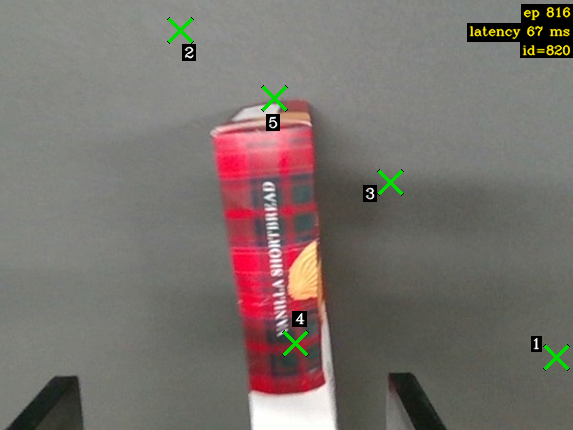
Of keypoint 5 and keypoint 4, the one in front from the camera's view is keypoint 4.
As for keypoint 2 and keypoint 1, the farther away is keypoint 1.
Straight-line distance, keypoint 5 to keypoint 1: 10.0 inches.
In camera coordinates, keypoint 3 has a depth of 12.8 inches.
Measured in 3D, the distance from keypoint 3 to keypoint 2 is 6.1 inches.
